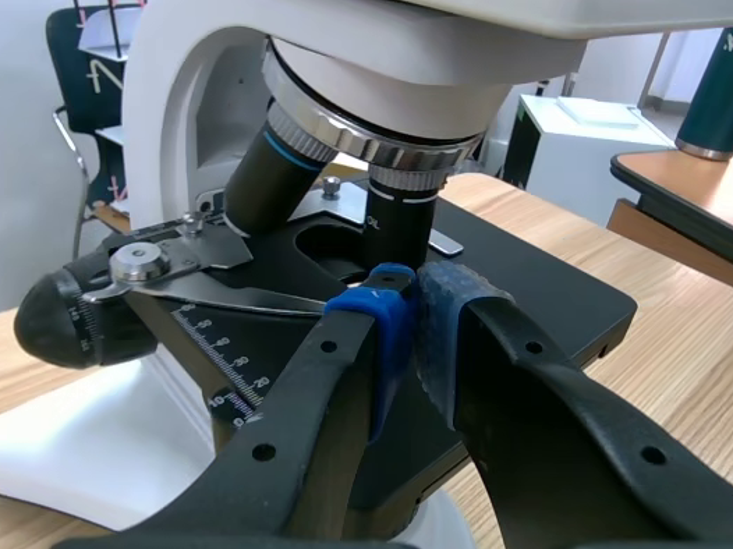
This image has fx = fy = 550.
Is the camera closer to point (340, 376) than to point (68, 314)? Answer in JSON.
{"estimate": true}
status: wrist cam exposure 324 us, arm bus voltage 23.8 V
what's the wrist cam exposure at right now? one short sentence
The wrist cam exposure is 324 us.
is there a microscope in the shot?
Yes, a white one.
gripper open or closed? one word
Closed
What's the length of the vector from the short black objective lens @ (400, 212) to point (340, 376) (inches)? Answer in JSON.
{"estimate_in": 3.5}
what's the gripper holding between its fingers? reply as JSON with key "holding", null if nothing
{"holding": null}
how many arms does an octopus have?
Eight arms
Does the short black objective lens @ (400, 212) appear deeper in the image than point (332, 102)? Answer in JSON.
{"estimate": true}
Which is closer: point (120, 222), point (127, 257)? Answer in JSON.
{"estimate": "point (127, 257)"}
